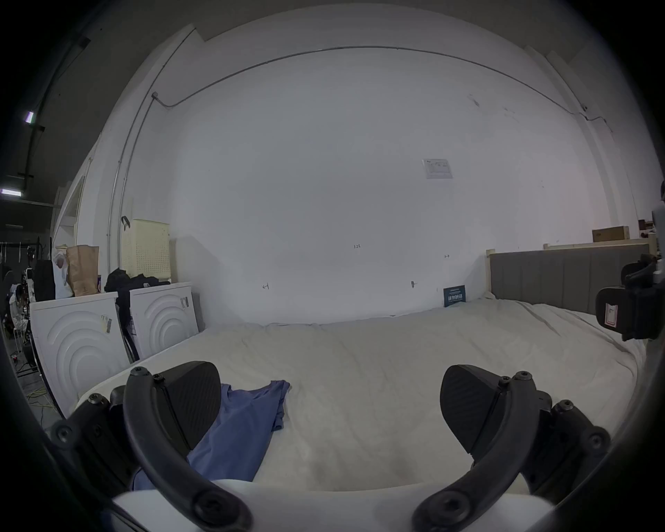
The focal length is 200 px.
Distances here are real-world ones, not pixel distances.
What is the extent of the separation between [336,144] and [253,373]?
146.2 cm

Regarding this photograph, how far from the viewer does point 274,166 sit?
129.8 centimetres

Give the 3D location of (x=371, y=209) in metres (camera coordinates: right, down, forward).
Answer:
(0.253, -0.379, 1.246)

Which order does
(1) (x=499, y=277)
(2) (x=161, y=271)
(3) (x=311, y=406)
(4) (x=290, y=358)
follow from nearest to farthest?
(3) (x=311, y=406), (4) (x=290, y=358), (1) (x=499, y=277), (2) (x=161, y=271)

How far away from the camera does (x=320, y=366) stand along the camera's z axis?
63.3 centimetres

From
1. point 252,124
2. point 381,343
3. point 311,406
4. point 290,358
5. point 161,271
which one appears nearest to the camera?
point 311,406

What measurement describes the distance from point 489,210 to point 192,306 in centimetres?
236.9

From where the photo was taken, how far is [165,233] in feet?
3.96

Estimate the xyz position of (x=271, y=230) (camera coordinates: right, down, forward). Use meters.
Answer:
(-0.422, -0.252, 1.304)

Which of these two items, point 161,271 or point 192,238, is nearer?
point 161,271

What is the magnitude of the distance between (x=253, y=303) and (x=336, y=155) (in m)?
1.21

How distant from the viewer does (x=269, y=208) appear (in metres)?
1.30

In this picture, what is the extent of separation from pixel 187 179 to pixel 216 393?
6.622 ft

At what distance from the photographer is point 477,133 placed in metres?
1.15

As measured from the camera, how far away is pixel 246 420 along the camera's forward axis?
32.4 centimetres

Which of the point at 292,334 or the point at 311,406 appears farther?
the point at 292,334

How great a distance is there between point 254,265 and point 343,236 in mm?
649

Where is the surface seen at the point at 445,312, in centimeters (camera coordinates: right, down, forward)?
(65.7, 26.7, 100.6)

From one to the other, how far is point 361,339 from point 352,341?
0.04 meters

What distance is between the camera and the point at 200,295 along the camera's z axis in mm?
1364

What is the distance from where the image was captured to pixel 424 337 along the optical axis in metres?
0.75

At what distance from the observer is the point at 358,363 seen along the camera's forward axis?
2.047 feet

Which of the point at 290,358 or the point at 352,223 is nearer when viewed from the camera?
the point at 290,358
